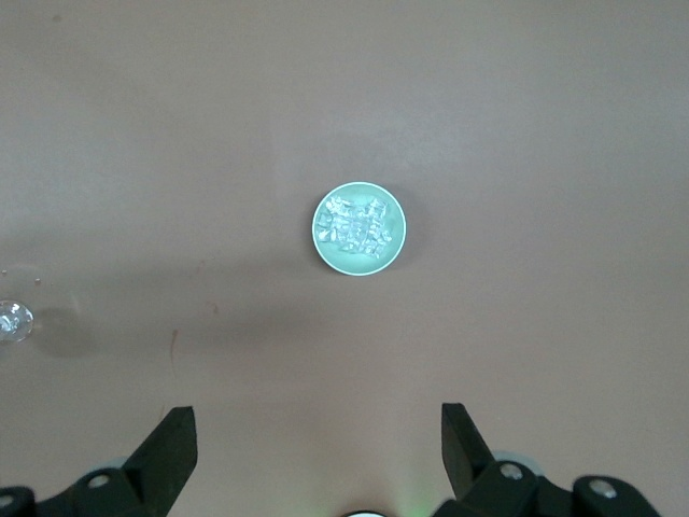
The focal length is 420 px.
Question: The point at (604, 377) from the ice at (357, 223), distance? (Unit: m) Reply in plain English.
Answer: It comes to 0.502 metres.

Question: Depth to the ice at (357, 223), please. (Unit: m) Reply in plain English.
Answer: 0.631 metres, roughly.

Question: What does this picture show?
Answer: It shows a robot gripper's view of a small pale green bowl of clear, ice-like chunks on a smooth, plain surface.

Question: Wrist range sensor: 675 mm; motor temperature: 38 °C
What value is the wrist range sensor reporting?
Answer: 675 mm

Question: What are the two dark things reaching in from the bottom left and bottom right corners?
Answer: The gripper's fingers

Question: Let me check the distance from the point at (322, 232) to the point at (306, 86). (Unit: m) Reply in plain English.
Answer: Estimated: 0.217 metres.

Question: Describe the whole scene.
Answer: A small mint-green bowl holding clear, ice-like pieces sits on a plain greyish-beige surface. A clear, shiny rounded object is partly visible at the left edge, with a few small droplet-like spots near it. Two black gripper fingers reach in from the bottom corners.

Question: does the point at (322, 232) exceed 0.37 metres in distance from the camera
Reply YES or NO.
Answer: YES

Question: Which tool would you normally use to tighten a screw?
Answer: A screwdriver

